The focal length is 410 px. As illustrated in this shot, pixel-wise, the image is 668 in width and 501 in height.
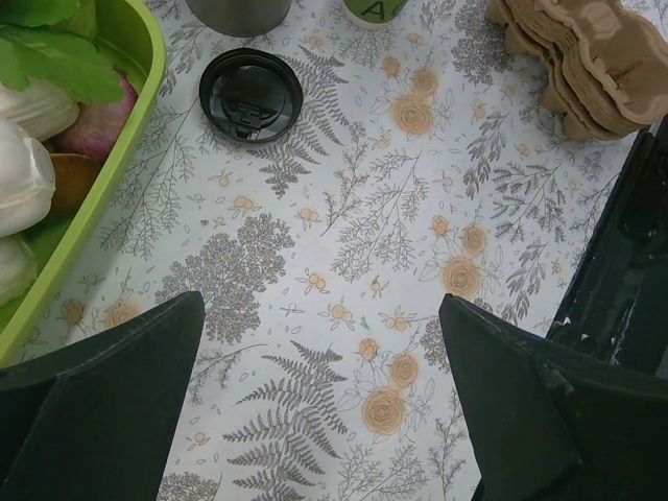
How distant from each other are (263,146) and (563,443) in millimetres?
351

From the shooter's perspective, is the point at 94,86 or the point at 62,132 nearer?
the point at 94,86

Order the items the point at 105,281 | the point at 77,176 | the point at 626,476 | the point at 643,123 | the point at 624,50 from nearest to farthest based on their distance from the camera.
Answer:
the point at 626,476, the point at 77,176, the point at 105,281, the point at 643,123, the point at 624,50

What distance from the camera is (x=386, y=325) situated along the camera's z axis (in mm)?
380

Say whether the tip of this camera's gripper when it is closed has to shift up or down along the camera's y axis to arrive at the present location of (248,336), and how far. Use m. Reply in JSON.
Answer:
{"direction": "down", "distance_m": 0.053}

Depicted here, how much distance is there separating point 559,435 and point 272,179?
33.4 centimetres

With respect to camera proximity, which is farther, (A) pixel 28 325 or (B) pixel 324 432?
(B) pixel 324 432

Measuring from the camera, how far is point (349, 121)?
0.402 meters

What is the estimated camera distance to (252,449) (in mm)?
342

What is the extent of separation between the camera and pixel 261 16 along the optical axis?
37.5 centimetres

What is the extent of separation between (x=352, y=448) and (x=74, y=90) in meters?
0.341

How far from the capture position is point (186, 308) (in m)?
0.133

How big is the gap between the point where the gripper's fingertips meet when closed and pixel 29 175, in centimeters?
18.8

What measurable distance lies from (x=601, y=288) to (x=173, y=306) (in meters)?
0.460

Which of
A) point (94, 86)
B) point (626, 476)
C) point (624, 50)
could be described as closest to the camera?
point (626, 476)

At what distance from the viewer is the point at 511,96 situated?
1.457 ft

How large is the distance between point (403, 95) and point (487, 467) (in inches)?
15.02

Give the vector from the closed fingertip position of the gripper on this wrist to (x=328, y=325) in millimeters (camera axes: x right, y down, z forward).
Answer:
(4, 46, 220)

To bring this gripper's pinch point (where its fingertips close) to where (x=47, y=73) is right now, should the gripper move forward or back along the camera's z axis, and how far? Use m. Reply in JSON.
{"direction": "forward", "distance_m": 0.090}

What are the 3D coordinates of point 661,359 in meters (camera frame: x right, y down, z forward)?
(0.359, 0.113, 0.432)

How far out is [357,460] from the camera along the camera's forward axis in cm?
35.8

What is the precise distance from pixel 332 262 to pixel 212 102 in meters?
0.184

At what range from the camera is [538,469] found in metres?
0.083

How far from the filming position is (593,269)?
433 mm

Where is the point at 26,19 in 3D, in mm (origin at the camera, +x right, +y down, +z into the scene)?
(-181, -142, 245)

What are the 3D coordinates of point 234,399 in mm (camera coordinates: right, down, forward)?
(-77, 123, 345)

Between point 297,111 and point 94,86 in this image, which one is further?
point 297,111
